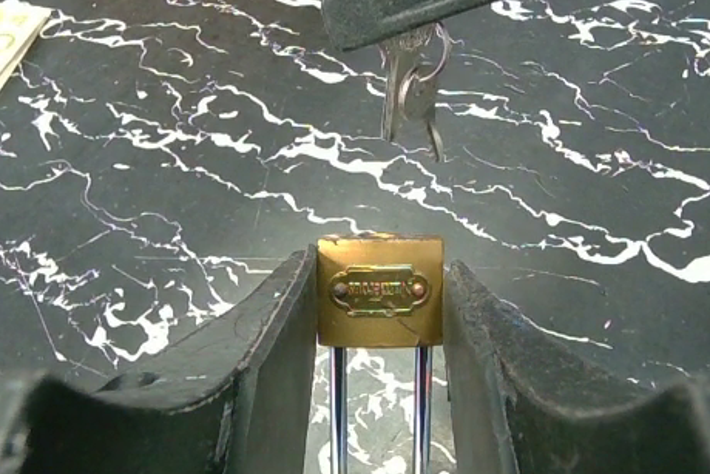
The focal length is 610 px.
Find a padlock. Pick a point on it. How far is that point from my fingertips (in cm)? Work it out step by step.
Where the fingertips would meet: pixel (379, 275), depth: about 14.9 cm
Padlock: pixel (378, 283), depth: about 13.9 cm
Ahead = object depth - fingertip depth = 13.9 - 14.9 = -1.0 cm
Right of the fingertips: about 0.0 cm
Down from the fingertips: about 0.0 cm
Total distance = sqrt(ahead^2 + right^2 + down^2) = sqrt((-1.0)^2 + 0.0^2 + 0.0^2) = 1.0 cm
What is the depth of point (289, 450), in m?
0.108
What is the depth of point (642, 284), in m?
0.268
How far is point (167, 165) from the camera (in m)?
0.348
